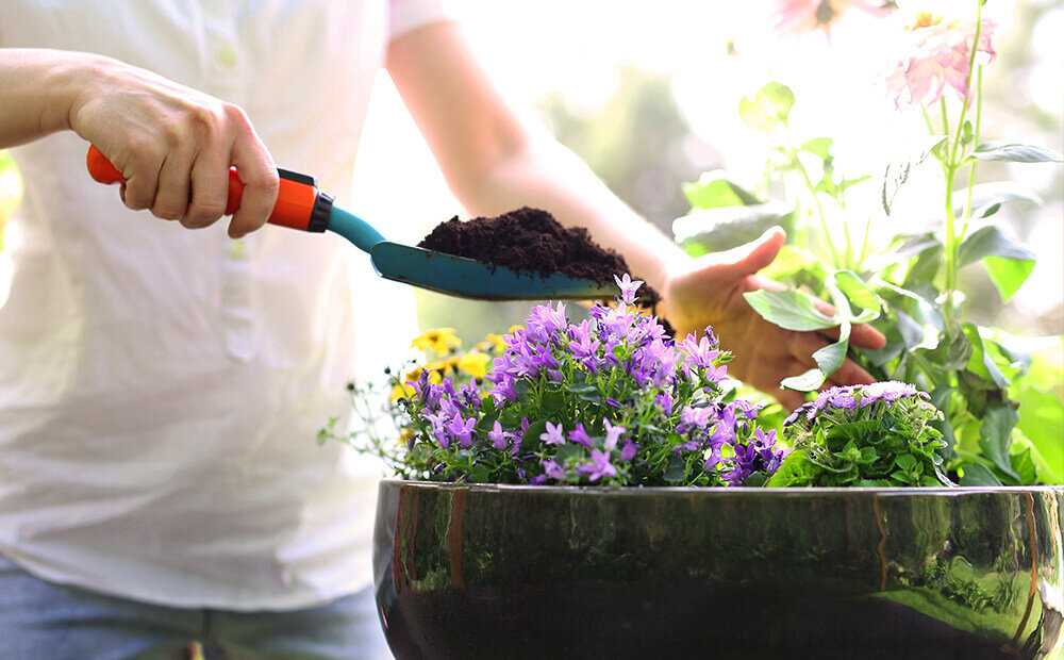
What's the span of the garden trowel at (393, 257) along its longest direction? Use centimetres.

30.4 cm

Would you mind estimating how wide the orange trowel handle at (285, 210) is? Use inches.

1.4 in

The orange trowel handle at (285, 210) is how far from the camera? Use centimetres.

63.1 cm

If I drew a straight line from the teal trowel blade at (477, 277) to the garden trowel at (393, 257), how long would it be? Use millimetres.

49 mm

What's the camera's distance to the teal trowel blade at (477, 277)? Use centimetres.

64.2 cm

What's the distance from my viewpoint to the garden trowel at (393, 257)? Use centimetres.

63.4 cm

